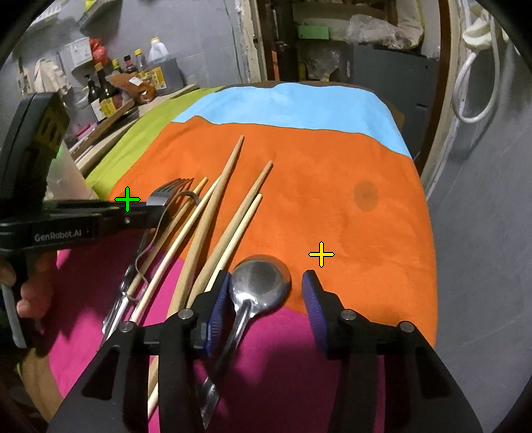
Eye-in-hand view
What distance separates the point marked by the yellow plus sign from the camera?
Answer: ~125 mm
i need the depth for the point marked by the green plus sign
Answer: ~194 mm
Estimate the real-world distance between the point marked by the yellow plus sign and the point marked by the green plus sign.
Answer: ~208 mm
